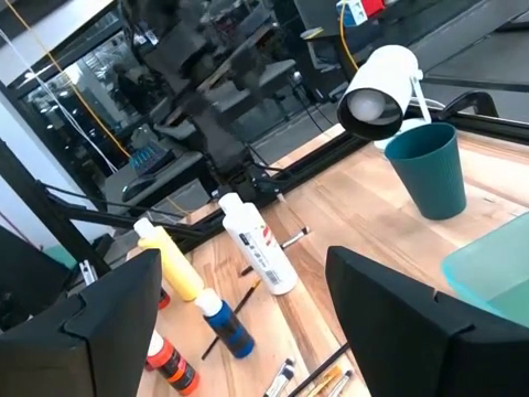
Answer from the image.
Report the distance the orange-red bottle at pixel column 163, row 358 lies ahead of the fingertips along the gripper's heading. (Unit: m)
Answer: 0.239 metres in the pointing direction.
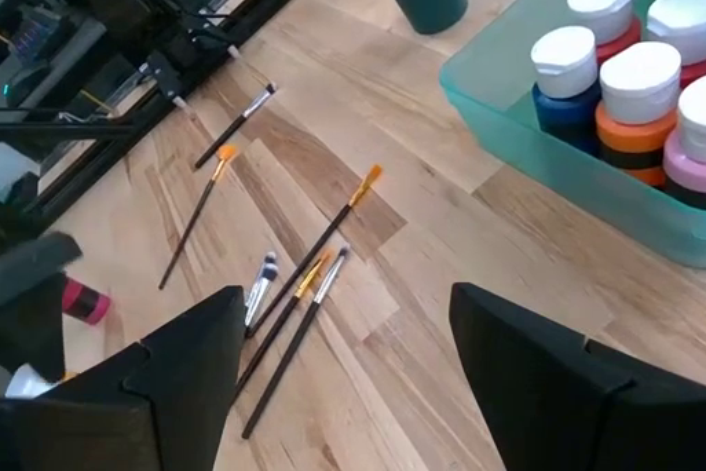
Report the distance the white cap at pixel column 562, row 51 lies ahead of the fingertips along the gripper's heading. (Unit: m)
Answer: 0.122 metres in the pointing direction.
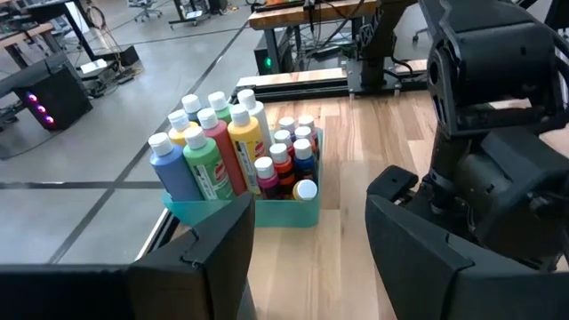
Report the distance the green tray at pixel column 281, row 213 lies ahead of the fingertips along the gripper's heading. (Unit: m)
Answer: 0.281 metres in the pointing direction.
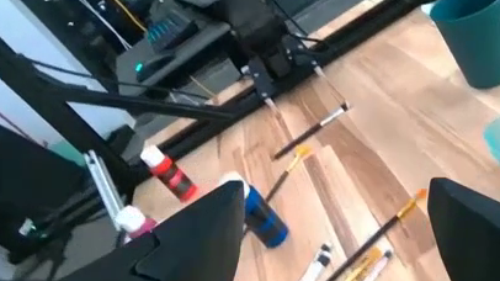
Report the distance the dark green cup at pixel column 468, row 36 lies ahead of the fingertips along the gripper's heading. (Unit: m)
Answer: 0.342 metres in the pointing direction.
